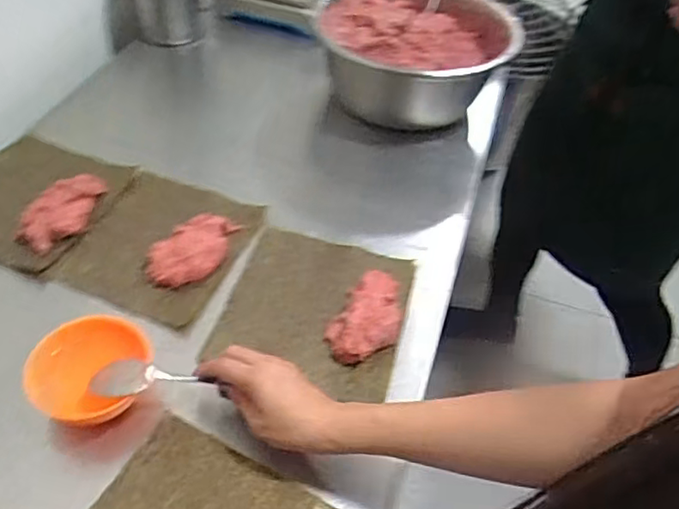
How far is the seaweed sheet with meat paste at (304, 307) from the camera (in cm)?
65.0
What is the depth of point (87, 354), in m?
0.535
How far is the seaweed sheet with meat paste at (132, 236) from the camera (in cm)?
70.8
